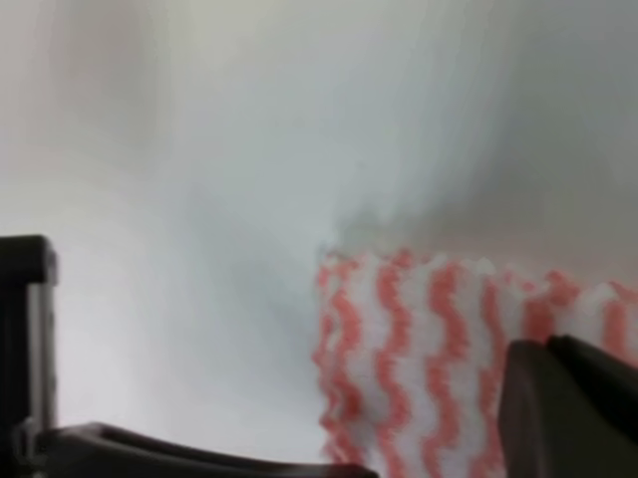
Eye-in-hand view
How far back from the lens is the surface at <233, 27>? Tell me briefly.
Roughly 7.1 inches.
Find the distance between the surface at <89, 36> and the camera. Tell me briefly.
About 8.4 inches.
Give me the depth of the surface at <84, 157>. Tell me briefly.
Approximately 8.9 inches.
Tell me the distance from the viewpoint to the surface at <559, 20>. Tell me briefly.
5.2 inches from the camera.
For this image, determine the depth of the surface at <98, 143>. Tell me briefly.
I'd estimate 8.7 inches.
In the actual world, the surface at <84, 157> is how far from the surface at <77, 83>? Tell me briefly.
Looks like 1.0 inches.
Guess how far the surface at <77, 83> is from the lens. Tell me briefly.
Around 8.7 inches.
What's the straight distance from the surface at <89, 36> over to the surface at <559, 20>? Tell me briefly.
It's about 6.1 inches.
